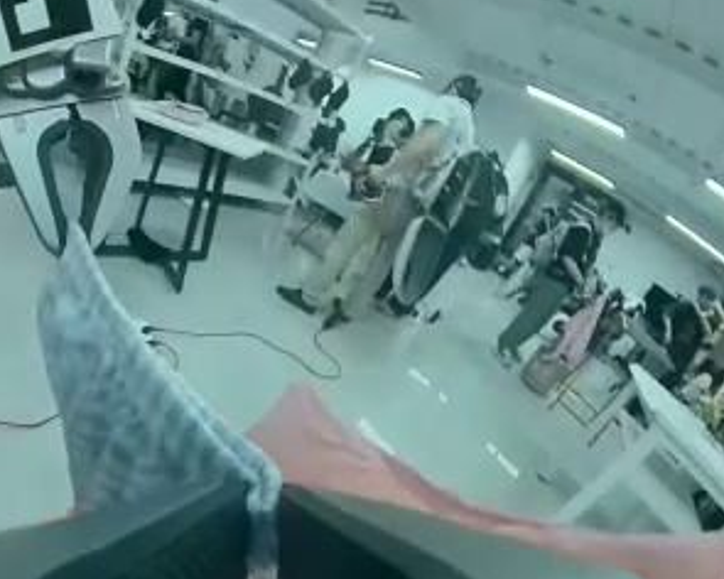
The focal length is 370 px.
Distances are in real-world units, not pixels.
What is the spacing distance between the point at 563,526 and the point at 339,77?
3618 mm

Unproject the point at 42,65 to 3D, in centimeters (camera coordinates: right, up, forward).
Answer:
(-18.6, 14.4, 15.2)

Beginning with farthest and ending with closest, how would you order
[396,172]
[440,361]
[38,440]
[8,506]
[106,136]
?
[440,361] → [396,172] → [38,440] → [8,506] → [106,136]

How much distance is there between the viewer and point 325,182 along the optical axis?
2859mm

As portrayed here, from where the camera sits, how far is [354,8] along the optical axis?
11.111ft

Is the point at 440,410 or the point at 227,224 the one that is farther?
the point at 227,224

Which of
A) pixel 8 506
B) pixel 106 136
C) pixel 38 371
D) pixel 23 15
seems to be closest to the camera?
pixel 23 15

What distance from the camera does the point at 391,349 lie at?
2.335m

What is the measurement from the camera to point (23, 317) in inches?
38.68

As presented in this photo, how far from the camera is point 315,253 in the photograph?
3123 mm

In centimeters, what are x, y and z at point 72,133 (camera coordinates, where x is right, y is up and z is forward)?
(-19.6, 11.4, 19.7)

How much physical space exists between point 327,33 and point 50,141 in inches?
158.93

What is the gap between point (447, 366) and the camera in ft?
8.474

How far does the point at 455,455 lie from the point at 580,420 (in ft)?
6.571

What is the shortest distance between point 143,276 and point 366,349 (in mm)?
1310

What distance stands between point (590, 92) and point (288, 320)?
15.104 feet

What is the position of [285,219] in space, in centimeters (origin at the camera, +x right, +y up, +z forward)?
(-71.6, 68.2, 348.1)

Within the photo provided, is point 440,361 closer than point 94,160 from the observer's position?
No

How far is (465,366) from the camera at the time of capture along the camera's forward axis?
273.0 centimetres

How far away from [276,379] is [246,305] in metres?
0.535

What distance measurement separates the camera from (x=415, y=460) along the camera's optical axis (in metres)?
1.572

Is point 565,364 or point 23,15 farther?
point 565,364

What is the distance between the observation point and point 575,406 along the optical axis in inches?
129.57
